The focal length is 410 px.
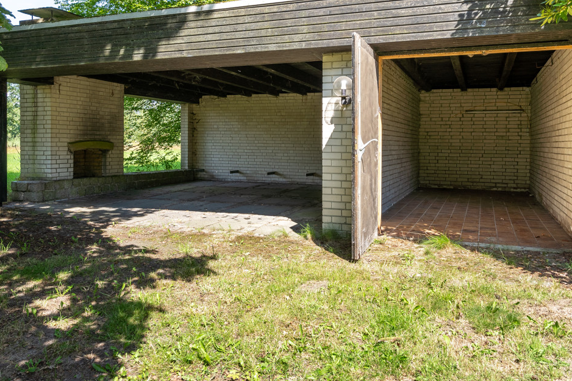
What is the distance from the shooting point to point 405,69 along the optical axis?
7.45m

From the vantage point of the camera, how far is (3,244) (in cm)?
498

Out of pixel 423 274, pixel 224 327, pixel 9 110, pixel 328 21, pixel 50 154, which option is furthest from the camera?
pixel 9 110

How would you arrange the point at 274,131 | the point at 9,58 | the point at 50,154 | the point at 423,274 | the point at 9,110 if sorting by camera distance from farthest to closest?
the point at 9,110 → the point at 274,131 → the point at 50,154 → the point at 9,58 → the point at 423,274

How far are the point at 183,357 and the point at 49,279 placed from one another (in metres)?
2.02

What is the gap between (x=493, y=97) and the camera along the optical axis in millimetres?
9368

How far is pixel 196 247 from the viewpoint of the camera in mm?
4832

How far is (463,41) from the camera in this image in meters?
4.22

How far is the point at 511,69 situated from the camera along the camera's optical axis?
285 inches

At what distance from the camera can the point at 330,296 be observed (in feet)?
10.7

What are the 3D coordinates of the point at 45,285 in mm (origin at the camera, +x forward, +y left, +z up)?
(3720, 2031, -798)

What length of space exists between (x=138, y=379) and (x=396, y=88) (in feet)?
20.4

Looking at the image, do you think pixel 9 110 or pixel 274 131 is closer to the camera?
pixel 274 131

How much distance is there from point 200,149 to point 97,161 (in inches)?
139

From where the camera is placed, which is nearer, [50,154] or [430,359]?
[430,359]

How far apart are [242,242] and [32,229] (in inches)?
114

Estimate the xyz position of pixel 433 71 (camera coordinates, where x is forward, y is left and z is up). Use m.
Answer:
(8.04, -2.99, 2.41)

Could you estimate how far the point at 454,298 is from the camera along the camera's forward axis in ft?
10.3

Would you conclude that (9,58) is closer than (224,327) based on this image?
No

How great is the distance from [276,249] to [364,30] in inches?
104

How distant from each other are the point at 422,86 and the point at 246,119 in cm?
501

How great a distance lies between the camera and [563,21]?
11.7 ft

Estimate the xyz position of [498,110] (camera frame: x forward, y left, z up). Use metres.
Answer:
(9.33, -5.02, 1.90)
